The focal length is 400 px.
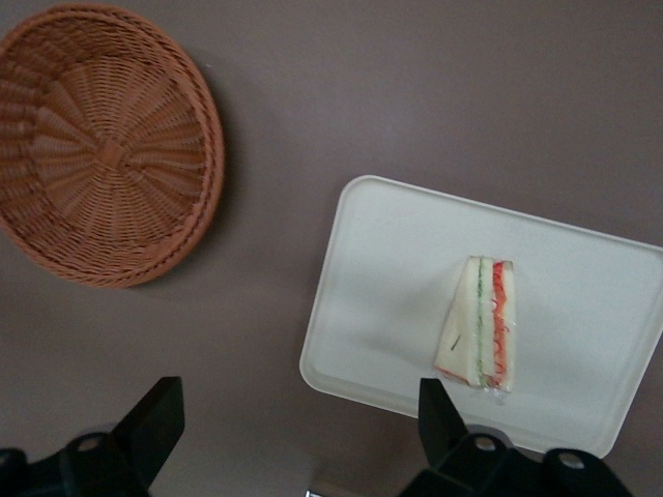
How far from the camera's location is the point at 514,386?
0.469 metres

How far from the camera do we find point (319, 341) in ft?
1.589

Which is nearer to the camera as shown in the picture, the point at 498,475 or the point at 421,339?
the point at 498,475

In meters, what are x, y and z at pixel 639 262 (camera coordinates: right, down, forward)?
(0.330, 0.009, 0.431)

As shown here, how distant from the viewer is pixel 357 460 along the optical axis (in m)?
0.507

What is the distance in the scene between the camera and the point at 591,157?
0.420m

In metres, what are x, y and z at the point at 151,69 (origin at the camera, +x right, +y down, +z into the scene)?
(-0.202, -0.204, 0.442)

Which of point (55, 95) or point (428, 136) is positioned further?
point (55, 95)

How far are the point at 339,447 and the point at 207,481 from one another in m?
0.189

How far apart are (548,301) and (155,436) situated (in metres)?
0.438

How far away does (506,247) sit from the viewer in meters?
0.443

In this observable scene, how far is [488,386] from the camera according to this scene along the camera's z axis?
0.456 metres

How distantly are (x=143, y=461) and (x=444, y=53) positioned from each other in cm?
44.0

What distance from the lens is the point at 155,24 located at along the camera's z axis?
1.454 ft

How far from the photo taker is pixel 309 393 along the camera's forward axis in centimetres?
50.0

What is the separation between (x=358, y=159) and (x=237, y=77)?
0.163 metres

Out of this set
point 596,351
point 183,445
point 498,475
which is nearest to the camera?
point 498,475

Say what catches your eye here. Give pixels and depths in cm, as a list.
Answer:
- reddish-brown woven basket [105,145]: 46.0 cm
- cream tray [383,269]: 46.2 cm
- sandwich [482,326]: 44.2 cm
